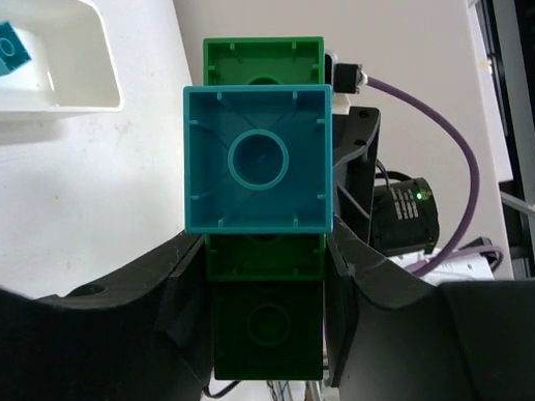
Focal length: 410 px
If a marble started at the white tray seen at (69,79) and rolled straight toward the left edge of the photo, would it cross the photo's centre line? No
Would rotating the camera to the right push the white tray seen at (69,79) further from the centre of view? Yes
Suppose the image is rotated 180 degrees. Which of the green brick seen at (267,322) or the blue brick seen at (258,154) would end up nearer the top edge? The green brick
